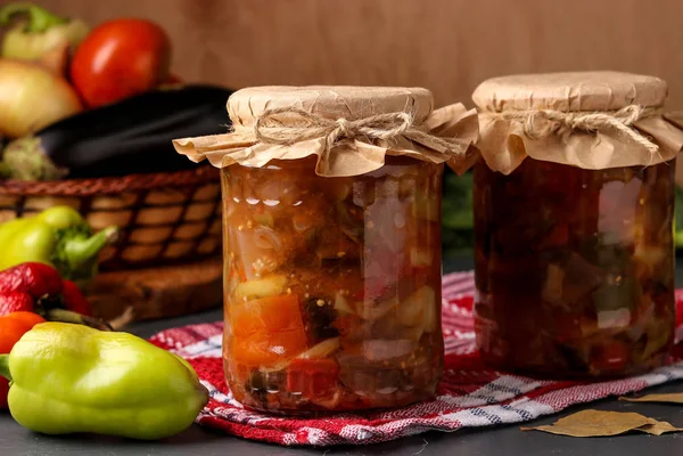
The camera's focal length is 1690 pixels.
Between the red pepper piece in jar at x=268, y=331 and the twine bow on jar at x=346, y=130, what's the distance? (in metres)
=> 0.087m
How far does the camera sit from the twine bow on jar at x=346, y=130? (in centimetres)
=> 65.3cm
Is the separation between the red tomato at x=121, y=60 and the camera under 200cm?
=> yes
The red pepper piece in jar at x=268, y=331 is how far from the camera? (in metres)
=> 0.673m
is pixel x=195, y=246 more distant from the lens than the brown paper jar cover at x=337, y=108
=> yes
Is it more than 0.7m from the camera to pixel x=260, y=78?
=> yes
